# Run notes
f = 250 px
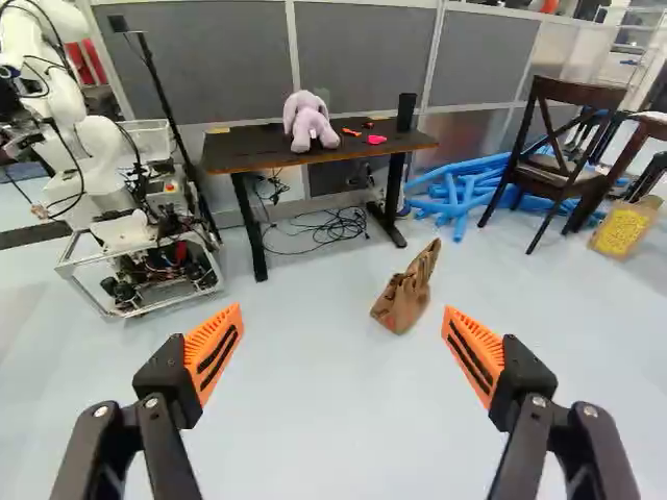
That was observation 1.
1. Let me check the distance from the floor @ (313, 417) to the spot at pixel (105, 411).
0.92 m
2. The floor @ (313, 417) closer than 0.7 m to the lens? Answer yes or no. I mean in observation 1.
no
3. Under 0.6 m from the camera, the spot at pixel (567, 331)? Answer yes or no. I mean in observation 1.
no
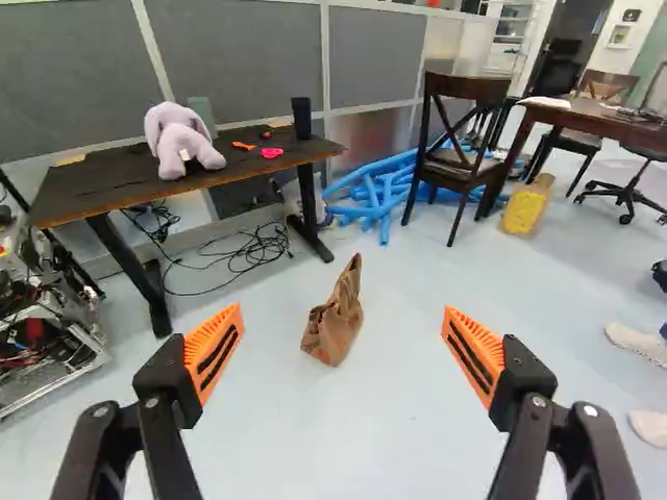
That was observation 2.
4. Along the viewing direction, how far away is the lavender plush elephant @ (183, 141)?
0.84 m
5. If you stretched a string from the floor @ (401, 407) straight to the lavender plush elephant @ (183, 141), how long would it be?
1.22 m
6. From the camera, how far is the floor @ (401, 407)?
0.90 m
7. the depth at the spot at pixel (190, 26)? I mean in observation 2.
1.01 m
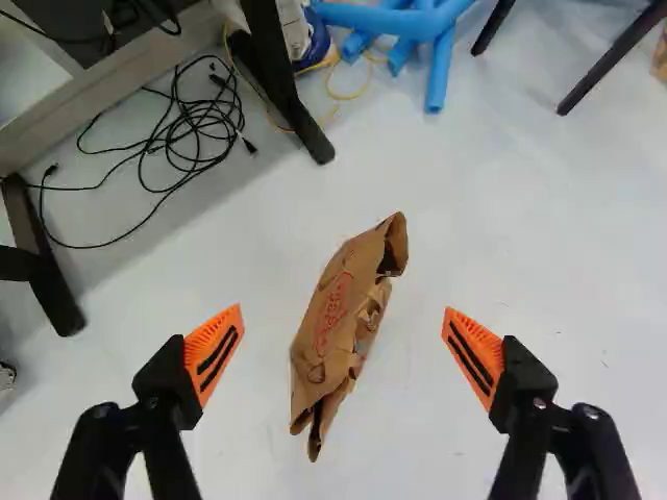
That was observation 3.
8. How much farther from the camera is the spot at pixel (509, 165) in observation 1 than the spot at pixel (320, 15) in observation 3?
0.72 m
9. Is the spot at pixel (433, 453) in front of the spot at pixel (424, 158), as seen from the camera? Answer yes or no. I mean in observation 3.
yes
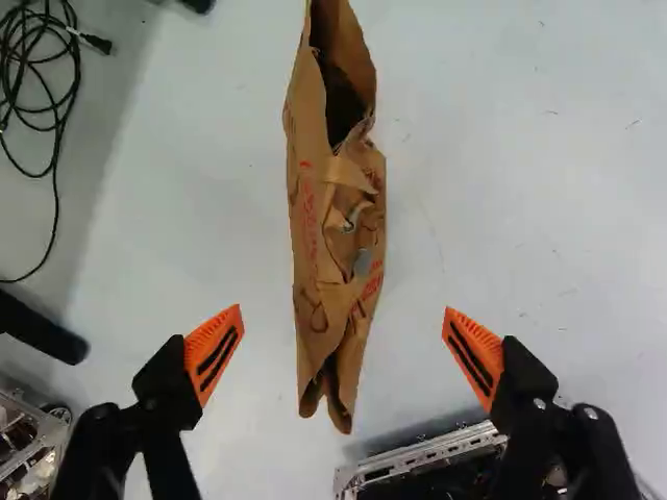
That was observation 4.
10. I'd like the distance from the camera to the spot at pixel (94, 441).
0.09 m
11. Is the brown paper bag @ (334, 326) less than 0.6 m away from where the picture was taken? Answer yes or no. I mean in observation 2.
no
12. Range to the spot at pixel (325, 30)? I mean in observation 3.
0.77 m
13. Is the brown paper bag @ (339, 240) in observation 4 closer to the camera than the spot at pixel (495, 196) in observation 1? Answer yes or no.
yes
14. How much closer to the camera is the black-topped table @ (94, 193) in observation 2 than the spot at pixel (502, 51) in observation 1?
0.79 m
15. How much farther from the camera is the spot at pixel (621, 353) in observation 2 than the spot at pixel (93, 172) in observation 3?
0.27 m
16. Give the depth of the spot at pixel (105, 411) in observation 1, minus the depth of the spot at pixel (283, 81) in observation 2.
-1.23 m
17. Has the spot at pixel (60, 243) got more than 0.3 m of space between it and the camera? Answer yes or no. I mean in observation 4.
yes
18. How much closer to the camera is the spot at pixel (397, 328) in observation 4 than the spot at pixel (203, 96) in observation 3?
0.25 m
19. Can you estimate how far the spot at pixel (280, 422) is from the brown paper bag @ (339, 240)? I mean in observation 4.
0.64 m
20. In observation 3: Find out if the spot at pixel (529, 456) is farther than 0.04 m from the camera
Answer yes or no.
yes
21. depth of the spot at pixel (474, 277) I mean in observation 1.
1.40 m
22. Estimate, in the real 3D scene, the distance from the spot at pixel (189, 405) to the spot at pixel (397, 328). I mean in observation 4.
0.51 m
